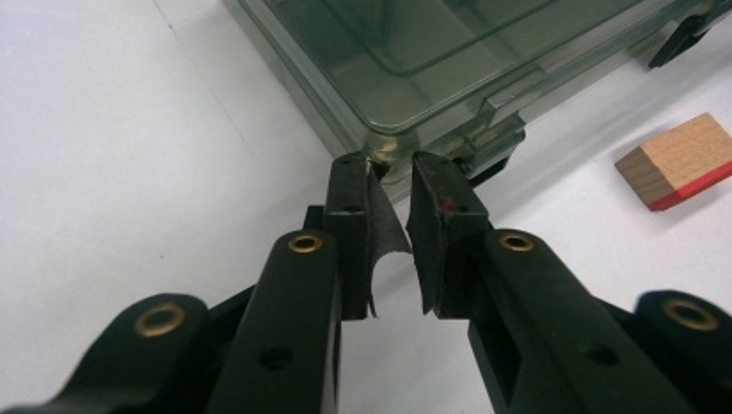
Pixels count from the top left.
[request] the depth at the spot at pixel (4,281)? Answer in centimetres. Roughly is fine. Spell it out.
[reply] twelve centimetres
[request] Can you see whether the spot at pixel (102,157) or the spot at pixel (302,63) is farther from the camera?
[reply] the spot at pixel (102,157)
[request] Depth comparison between the spot at pixel (226,288) and the spot at pixel (221,89): which is farther?
[reply] the spot at pixel (221,89)
[request] How far back from the lens is the spot at pixel (196,214)? Answer in centimetres. Roughly is fine. Spell it out.
[reply] fourteen centimetres
[request] Along the viewing direction, how far away is the spot at pixel (681,137)? Answer in centimetres. Roughly is fine. Spell it out.
[reply] fourteen centimetres
